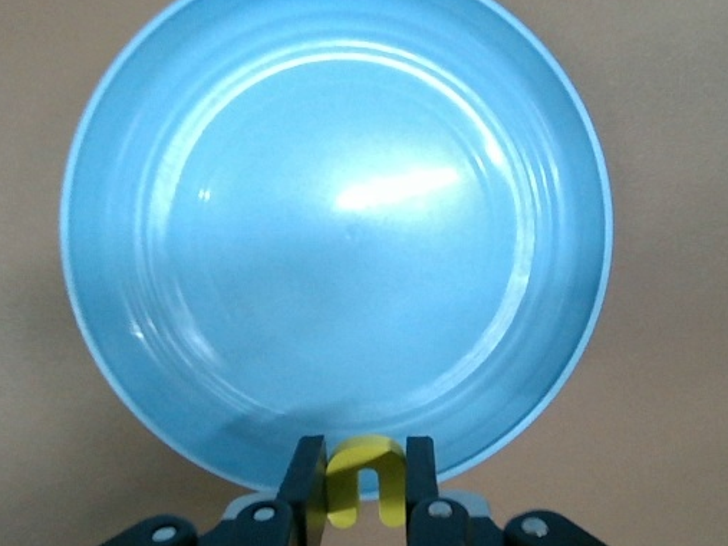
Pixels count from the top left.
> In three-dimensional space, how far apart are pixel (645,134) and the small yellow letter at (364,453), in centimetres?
Somewhere around 17.8 cm.
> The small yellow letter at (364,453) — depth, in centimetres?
About 15.3 cm from the camera.
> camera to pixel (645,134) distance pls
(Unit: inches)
Looks like 9.0 in.
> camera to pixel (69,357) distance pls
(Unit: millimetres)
I'd estimate 222 mm.
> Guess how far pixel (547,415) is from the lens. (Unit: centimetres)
Maybe 23.5 cm.
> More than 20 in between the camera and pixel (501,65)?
no
